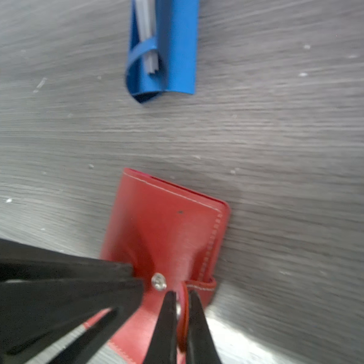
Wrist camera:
**To get the tool pointing straight at the card holder at 166,226, which way do I go and by how much?**
left: 0.9 cm and up: 1.5 cm

**I'm the arm. In my wrist camera, how far is the blue rack at 176,51 above or below where I'm pointing?
[1] up: 10.0 cm
[2] down: 10.0 cm**
1

**Are my finger tips less than 5 cm off from the stud at 159,282?
[1] Yes
[2] No**
1

**how far do I still have to push forward to be even with the card holder at 166,226
[1] 3.1 cm
[2] 1.3 cm
[3] 2.0 cm**
1

